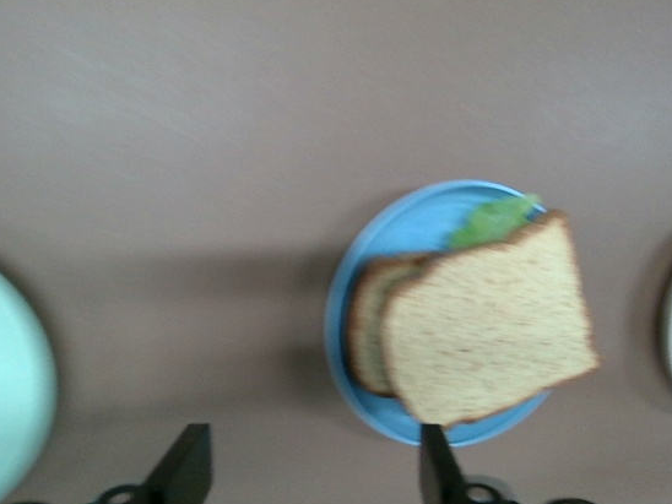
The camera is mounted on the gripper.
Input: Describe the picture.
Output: Slices of bread and a piece of green lettuce sit on a blue plate on a greyish-brown surface, with dark gripper fingers at the bottom and parts of other round objects at the left and right edges.
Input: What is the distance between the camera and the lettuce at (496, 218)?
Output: 0.325 m.
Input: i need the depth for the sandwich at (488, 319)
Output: 0.278 m.
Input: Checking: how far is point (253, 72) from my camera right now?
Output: 0.300 m.
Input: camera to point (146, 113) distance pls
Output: 0.289 m.
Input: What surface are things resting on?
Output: They are on a plain, smooth greyish-brown surface.
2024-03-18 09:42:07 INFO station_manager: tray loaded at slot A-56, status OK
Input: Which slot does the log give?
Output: A-56
